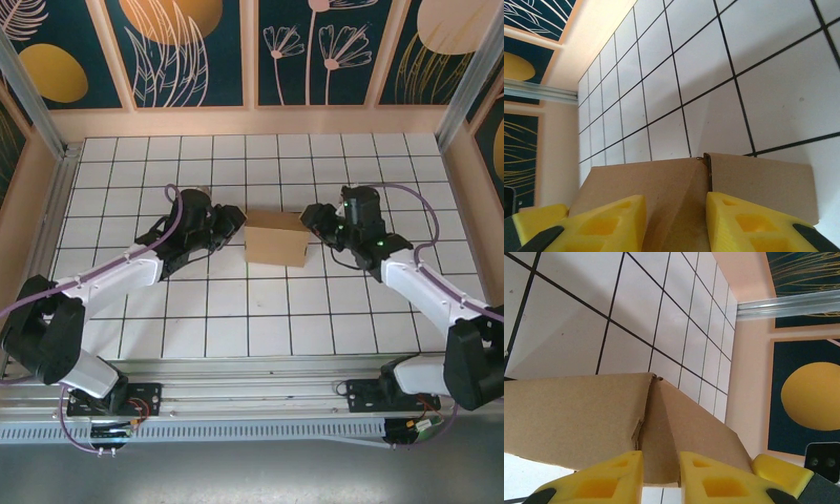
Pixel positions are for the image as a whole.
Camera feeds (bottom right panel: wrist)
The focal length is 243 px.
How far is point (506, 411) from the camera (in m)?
0.177
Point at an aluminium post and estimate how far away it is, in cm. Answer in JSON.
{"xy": [794, 306], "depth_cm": 68.2}
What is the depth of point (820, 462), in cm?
24.6
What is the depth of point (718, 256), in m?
0.576
